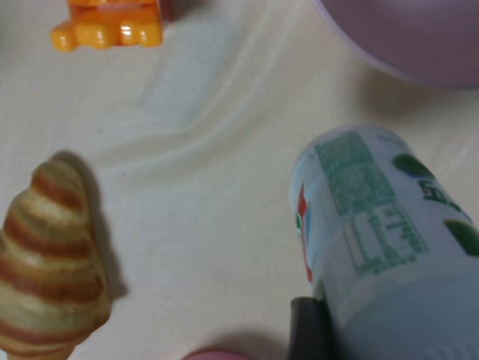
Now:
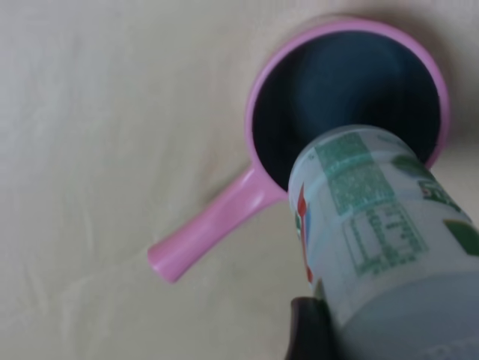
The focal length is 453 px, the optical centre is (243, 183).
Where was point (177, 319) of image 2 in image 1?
out of view
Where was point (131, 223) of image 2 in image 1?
out of view
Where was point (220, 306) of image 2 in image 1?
out of view
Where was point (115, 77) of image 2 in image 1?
out of view
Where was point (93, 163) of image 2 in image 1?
out of view
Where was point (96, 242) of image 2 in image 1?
out of view
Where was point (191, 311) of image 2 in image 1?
out of view
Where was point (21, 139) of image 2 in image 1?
out of view
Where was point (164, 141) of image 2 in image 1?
out of view
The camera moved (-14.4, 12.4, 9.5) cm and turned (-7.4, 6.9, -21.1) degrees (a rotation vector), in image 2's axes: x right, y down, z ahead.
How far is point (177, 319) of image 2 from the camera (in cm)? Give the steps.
Match in image 1: out of view, so can't triangulate
Depth by eye ≈ 30.8 cm
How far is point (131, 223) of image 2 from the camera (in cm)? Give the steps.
Match in image 1: out of view, so can't triangulate
Depth by eye ≈ 27.9 cm
